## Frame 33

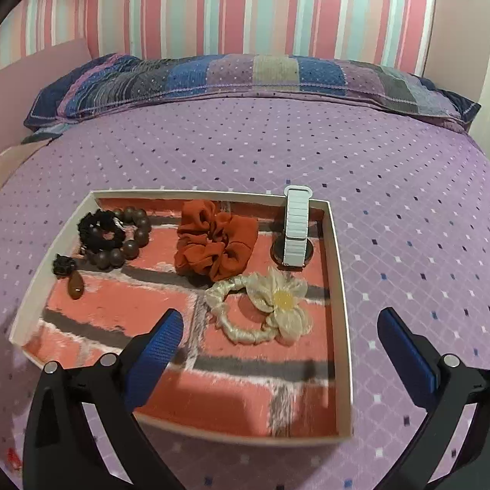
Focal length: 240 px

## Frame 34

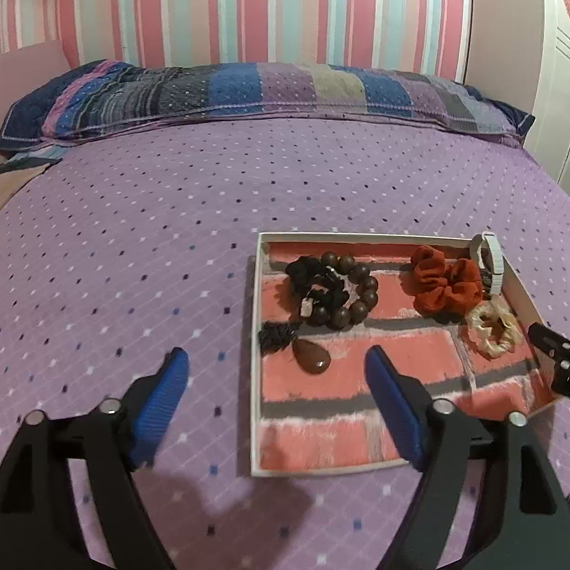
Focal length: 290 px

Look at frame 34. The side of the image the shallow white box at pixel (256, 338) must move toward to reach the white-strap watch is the right.
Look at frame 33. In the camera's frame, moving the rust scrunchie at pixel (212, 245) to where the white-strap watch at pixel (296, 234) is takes 7.4 centimetres to the right, 1.1 centimetres up and 2.1 centimetres forward.
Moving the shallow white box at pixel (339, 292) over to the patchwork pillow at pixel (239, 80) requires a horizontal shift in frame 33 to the left.
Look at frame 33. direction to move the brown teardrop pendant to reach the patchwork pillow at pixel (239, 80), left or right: right
